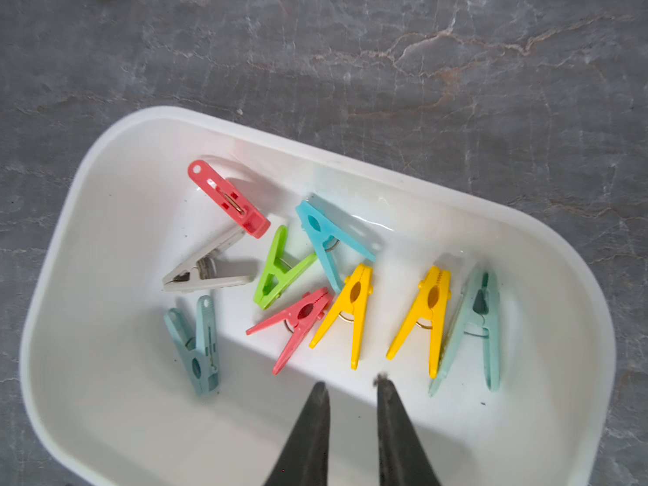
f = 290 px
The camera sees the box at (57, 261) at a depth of 15.6 centimeters.
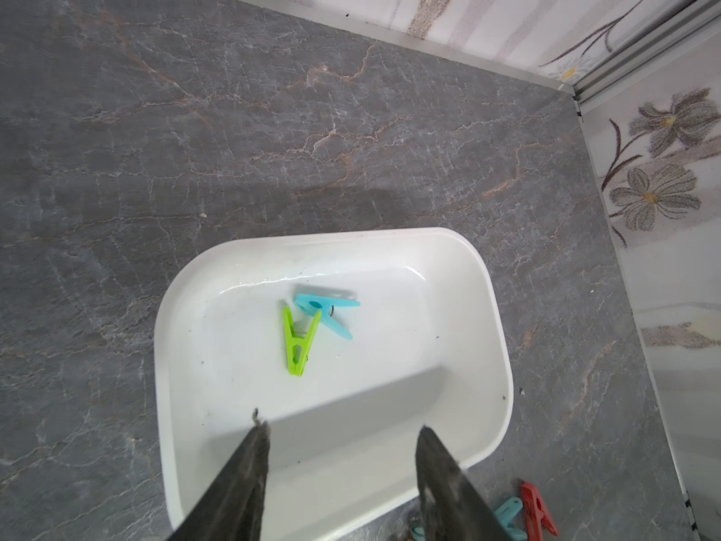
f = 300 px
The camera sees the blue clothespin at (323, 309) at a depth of 23.9 centimeters.
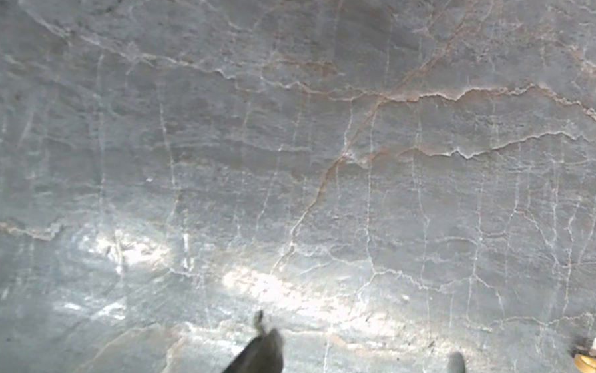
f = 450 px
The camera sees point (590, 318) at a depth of 18.1 centimeters.
